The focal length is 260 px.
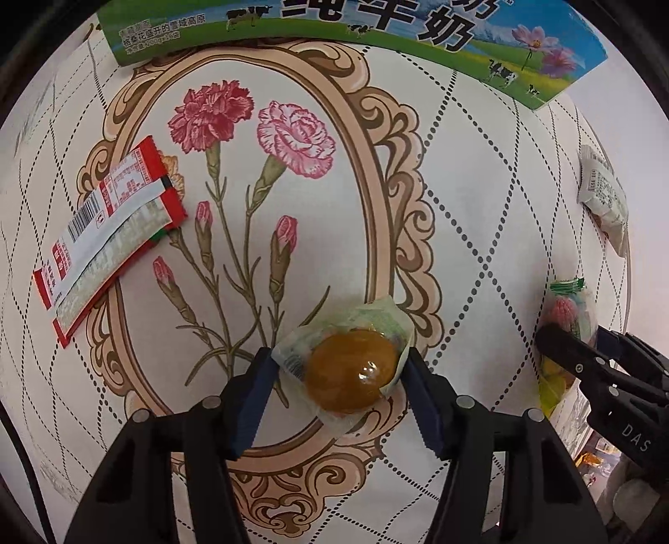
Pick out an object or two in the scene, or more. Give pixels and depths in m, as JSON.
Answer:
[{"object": "brown round snack", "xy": [350, 370], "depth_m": 0.093}]

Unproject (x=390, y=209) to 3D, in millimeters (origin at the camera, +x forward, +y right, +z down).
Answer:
(118, 26, -35)

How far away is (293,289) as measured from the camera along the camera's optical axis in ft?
0.38

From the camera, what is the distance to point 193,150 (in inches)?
4.08

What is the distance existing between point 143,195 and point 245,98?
7.3cm

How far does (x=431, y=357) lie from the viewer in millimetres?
120

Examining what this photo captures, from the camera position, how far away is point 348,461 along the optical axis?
4.87 inches

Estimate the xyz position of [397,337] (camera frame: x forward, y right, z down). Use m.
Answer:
(0.106, 0.027, 0.023)

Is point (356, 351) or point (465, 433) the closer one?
point (465, 433)

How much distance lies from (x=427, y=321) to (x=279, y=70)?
0.520 feet

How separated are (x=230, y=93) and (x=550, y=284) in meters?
0.23

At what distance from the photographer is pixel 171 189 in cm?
10.3

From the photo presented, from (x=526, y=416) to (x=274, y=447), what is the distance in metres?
0.12

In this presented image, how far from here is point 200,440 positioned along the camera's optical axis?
55mm

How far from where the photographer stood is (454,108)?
0.12 m

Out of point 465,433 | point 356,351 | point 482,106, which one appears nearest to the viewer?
point 465,433

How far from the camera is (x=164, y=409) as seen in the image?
0.346ft

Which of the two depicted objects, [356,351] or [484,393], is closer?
[356,351]
